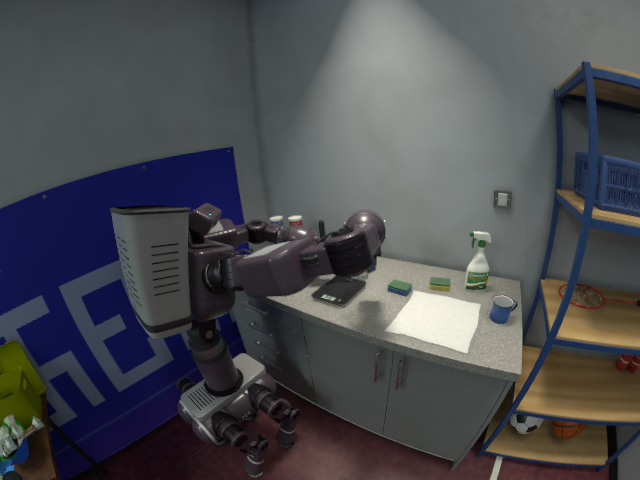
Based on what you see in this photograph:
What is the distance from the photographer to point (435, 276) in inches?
46.40

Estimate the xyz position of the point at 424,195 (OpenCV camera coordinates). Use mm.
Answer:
(511, -218, 1202)

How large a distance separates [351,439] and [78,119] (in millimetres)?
2245

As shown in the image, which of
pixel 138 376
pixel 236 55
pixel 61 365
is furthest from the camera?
pixel 236 55

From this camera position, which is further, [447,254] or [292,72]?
[292,72]

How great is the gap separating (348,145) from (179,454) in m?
2.13

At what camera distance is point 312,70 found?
1.31 metres

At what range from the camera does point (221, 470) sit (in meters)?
1.01

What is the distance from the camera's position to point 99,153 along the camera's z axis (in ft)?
2.99

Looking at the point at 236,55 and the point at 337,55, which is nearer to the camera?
the point at 337,55

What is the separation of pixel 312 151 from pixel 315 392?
1407 millimetres

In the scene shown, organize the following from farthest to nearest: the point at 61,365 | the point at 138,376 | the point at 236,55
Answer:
the point at 236,55 → the point at 138,376 → the point at 61,365

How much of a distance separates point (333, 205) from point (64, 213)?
58.22 inches

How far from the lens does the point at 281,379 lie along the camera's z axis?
1501mm

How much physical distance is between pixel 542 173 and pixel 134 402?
8.148 feet

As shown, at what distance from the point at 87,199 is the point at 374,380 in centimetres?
152.7

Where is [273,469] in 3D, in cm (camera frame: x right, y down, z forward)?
(-25.9, 127.9, 105.0)

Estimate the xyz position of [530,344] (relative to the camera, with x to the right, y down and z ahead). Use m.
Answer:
(1.157, 0.574, 1.032)

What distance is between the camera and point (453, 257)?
1206mm

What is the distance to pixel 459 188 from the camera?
108.3cm

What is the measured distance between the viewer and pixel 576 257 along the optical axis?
0.51 meters

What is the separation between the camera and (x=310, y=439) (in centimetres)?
124.6

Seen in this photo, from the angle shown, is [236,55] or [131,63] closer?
[131,63]
